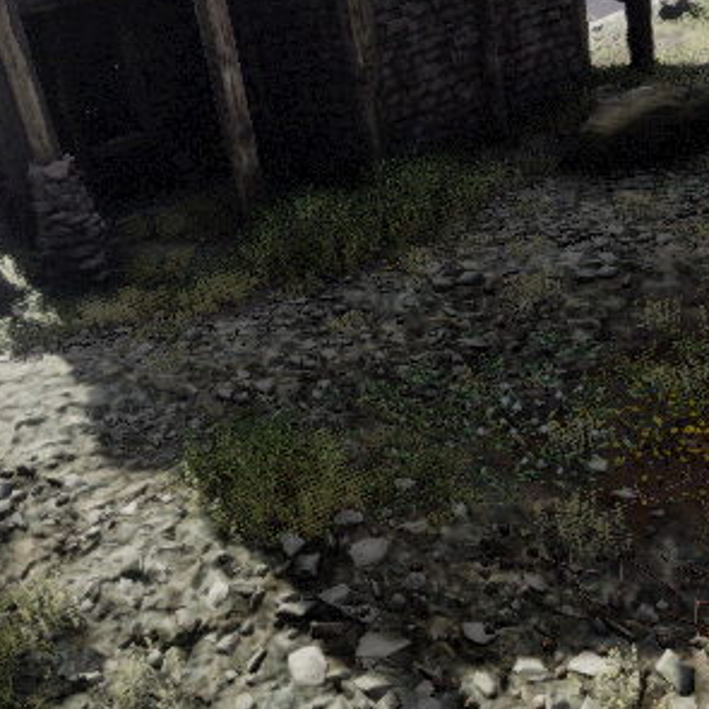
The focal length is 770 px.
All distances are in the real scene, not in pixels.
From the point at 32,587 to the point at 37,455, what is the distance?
1.50 meters

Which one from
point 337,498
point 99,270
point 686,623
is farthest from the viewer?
point 99,270

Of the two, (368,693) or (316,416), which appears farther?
(316,416)

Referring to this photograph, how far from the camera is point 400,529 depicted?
16.3 feet

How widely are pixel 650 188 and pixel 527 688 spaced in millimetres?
7190

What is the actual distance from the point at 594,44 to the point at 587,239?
14.3 m

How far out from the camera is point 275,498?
513 cm

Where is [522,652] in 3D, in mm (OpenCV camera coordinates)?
(805, 1455, 4047)

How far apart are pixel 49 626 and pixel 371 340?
13.3ft

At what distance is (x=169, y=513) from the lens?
5.30 m

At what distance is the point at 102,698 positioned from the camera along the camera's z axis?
407cm

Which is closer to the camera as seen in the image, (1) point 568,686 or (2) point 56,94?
(1) point 568,686

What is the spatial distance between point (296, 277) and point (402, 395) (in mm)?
2840

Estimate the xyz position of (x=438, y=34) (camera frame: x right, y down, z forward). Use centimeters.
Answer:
(131, -511, 1210)

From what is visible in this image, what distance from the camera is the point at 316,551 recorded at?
4.89 m

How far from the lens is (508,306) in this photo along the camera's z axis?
7799mm

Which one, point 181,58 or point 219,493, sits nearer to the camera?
point 219,493

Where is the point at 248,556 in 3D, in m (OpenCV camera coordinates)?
(-0.68, 1.25, 4.88)

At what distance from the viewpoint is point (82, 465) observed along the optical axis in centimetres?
582

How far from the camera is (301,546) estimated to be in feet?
16.0

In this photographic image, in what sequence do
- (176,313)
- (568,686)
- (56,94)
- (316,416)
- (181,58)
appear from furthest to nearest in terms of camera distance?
(181,58), (56,94), (176,313), (316,416), (568,686)

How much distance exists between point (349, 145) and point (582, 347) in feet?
22.5

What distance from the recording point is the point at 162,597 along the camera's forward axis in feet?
15.2
